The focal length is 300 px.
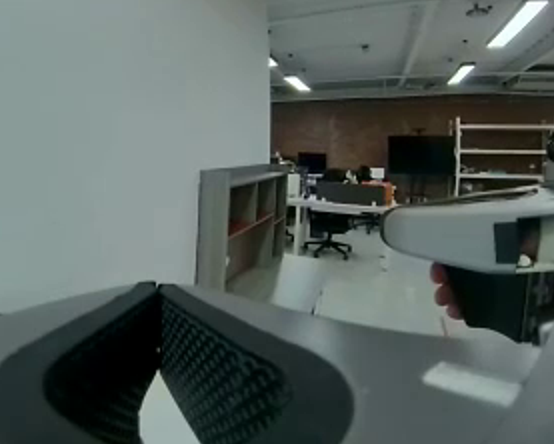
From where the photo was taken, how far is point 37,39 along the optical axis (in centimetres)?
43.3

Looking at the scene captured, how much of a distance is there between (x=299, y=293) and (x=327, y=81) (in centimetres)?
498.9

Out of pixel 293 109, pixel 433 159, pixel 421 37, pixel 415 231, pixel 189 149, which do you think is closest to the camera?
pixel 415 231

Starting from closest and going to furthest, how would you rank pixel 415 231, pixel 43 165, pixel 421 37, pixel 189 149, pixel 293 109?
pixel 415 231 < pixel 43 165 < pixel 189 149 < pixel 421 37 < pixel 293 109

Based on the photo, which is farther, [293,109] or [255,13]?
[293,109]

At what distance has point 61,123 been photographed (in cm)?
55.7

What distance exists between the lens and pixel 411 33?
396.5 cm

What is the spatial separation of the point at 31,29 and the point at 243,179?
1.09m

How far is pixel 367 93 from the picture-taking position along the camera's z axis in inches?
234.44

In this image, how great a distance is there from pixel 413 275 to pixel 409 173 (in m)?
3.26

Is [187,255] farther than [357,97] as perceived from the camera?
No

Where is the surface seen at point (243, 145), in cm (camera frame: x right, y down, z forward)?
(-17.8, -43.2, 170.1)

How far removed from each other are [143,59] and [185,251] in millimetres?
785

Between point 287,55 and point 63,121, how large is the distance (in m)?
4.83

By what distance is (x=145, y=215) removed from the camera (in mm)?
941

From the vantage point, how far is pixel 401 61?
5273 mm

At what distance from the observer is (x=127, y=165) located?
0.81m

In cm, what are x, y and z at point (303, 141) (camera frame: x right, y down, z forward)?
(56.8, -158.8, 617.5)

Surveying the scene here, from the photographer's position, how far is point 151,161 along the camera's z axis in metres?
0.92

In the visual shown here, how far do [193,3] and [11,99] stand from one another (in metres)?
0.94

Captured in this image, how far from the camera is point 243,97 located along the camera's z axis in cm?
164.4

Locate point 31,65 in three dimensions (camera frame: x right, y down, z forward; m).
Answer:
(-0.514, -0.328, 0.439)

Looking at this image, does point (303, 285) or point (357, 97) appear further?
point (357, 97)
